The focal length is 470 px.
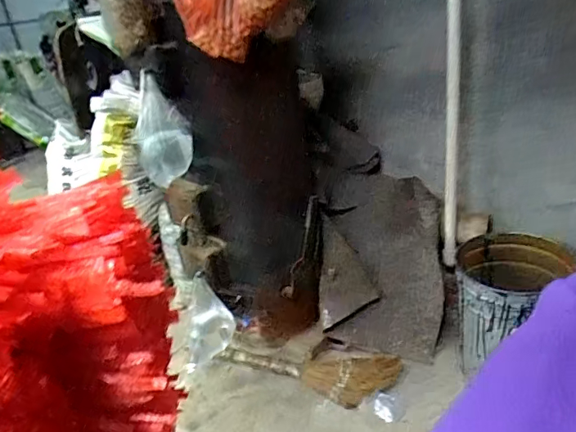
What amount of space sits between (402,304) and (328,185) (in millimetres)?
462

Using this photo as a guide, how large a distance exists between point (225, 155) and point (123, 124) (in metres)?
0.379

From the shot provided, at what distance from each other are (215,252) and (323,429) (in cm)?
55.4

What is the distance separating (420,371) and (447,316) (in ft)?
0.610

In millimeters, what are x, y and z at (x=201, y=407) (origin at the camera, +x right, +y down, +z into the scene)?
(-244, 539, 1325)

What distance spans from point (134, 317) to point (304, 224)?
104.4 centimetres

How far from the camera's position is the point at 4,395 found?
0.732 feet

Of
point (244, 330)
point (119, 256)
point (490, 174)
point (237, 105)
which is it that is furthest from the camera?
point (244, 330)

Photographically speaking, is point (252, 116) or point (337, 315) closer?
point (252, 116)

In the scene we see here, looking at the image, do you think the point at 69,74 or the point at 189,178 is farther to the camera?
the point at 69,74

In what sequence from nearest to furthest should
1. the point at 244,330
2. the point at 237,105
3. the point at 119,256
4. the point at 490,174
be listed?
the point at 119,256, the point at 237,105, the point at 490,174, the point at 244,330

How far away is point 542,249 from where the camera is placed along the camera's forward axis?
130.3cm

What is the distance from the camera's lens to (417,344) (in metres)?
1.427

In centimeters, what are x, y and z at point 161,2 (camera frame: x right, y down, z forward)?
(-28.0, -47.4, 104.1)

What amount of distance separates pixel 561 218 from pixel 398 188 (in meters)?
0.447

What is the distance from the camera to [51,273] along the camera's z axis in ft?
0.918

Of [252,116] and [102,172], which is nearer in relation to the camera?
[252,116]

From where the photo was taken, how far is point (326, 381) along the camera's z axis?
4.403 feet

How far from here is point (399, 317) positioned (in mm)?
1430

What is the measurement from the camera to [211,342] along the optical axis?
136.7cm

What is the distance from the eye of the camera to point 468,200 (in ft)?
4.566

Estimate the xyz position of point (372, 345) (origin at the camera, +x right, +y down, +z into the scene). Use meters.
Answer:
(0.259, 0.396, 1.433)

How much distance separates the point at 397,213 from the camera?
1.418m
